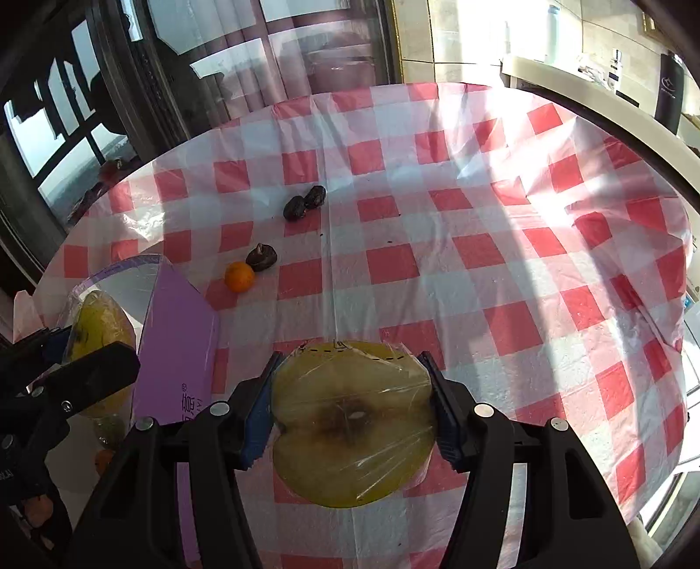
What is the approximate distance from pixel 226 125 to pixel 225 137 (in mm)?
19

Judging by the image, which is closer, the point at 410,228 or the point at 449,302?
the point at 449,302

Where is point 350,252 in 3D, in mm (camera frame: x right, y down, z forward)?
(-1, -48, 336)

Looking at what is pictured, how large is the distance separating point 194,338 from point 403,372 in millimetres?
230

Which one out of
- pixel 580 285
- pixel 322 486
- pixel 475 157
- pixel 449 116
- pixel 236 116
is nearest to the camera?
pixel 322 486

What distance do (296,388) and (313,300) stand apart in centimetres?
21.4

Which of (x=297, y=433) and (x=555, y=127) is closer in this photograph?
(x=297, y=433)

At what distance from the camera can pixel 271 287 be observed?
324 mm

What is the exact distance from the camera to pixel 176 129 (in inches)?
14.31

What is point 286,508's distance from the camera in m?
0.17

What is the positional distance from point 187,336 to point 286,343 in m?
0.10

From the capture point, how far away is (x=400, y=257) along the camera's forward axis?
0.32 meters

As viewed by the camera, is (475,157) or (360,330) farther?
(475,157)

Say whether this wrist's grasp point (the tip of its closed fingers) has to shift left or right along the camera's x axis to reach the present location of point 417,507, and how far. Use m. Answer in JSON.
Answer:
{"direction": "right", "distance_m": 0.053}

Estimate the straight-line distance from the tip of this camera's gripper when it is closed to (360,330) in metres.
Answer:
0.14

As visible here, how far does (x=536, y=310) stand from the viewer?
0.25 m

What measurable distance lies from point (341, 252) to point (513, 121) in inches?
14.35

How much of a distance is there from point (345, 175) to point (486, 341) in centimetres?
32.3

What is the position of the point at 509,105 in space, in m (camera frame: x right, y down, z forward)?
(0.262, -0.307, 0.310)

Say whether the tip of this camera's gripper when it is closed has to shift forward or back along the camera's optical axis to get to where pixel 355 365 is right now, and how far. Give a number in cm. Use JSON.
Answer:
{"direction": "back", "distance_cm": 3.7}

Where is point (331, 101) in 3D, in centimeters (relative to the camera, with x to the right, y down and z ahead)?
(-2.9, -27.1, 31.7)

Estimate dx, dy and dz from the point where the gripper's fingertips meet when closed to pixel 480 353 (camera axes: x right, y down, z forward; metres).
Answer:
(0.123, 0.024, 0.105)

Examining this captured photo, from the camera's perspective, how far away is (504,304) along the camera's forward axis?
0.851 feet

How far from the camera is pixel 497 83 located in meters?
0.43

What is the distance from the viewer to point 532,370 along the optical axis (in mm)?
212

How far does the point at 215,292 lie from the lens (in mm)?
335

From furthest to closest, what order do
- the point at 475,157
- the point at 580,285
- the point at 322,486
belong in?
the point at 475,157, the point at 580,285, the point at 322,486
